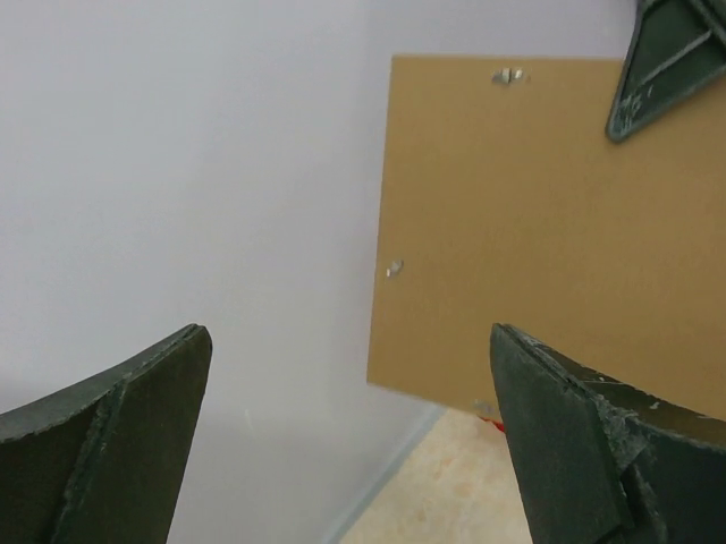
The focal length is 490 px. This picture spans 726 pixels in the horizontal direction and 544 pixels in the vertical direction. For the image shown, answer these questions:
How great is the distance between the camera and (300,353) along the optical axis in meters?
0.706

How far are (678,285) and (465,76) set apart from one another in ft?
0.700

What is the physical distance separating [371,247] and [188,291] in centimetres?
26.2

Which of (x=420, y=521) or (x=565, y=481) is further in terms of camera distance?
(x=420, y=521)

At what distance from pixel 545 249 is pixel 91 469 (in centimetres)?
35.5

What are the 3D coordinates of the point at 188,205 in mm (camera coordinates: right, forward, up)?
(-216, 599, 82)

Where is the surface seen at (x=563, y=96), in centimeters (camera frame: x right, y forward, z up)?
(13.8, 34.1, 12.1)

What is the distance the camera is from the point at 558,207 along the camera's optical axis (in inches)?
14.41

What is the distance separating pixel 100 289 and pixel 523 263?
1.576 ft

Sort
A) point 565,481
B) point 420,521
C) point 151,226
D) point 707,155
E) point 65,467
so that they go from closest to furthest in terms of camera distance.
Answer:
point 65,467, point 565,481, point 707,155, point 151,226, point 420,521

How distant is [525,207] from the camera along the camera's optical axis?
0.374 m

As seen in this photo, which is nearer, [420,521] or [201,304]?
[201,304]

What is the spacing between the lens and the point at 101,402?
0.280 ft

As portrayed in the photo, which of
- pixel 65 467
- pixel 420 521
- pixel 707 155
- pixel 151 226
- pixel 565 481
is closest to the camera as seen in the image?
pixel 65 467

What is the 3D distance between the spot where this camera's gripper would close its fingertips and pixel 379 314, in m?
0.304

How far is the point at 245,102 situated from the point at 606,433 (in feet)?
1.964

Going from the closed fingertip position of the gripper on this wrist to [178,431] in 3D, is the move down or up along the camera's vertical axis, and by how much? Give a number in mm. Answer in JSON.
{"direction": "down", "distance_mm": 21}

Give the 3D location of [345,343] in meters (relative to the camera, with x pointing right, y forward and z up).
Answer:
(-0.027, 0.735, -0.108)

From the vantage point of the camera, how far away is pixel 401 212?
1.359ft

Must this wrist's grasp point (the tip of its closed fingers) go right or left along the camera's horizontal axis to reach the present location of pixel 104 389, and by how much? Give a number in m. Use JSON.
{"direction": "left", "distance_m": 0.045}

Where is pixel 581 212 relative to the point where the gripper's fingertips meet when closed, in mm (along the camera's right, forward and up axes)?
(164, 213, 63)

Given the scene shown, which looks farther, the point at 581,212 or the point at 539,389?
the point at 581,212

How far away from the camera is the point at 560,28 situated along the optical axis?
77.9 centimetres

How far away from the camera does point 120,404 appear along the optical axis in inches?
3.55

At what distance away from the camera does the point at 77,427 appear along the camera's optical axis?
77 millimetres

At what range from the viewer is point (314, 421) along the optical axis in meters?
0.739

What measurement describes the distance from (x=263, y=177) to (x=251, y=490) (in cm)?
45.6
